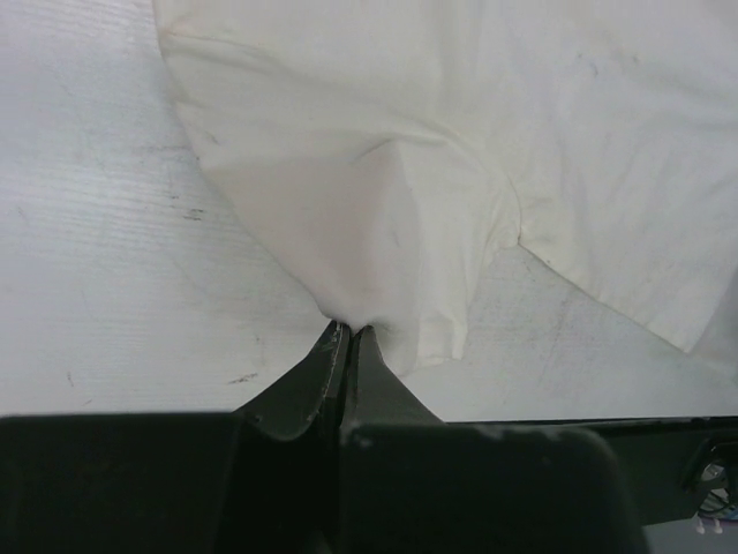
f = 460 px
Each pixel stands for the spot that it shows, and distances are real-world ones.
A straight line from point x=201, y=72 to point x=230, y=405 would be 191 millimeters long.
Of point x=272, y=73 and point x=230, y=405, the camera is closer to point x=272, y=73.
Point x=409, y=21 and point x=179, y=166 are 130 millimeters apart.
